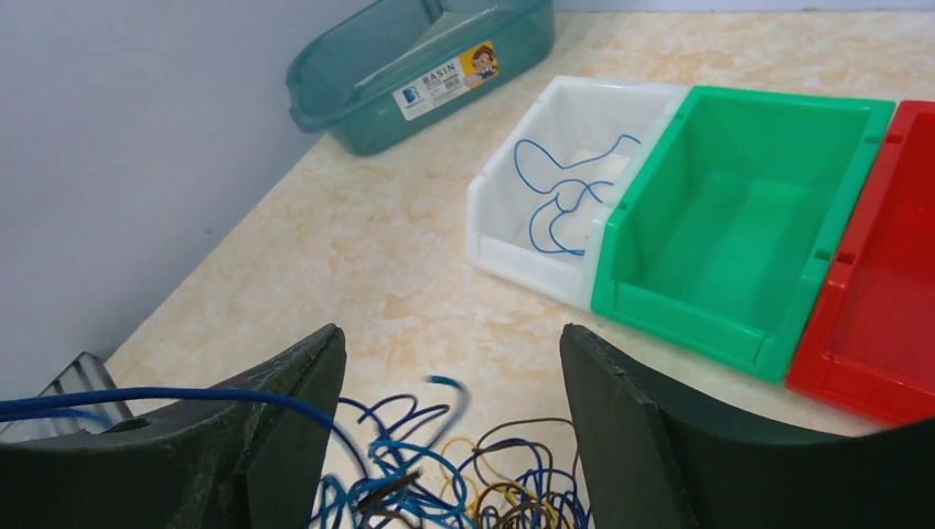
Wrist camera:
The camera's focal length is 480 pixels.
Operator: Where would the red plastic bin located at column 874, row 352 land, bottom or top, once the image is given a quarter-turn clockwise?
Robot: bottom
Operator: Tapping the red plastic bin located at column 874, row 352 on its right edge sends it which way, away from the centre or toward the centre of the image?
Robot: toward the centre
